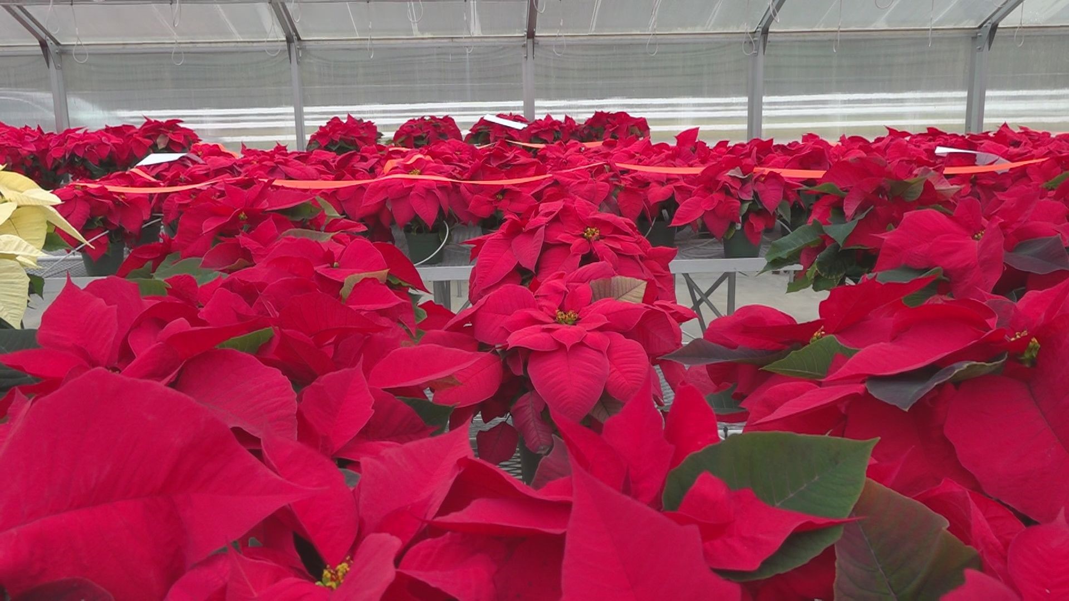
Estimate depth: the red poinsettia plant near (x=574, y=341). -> 148.9 cm
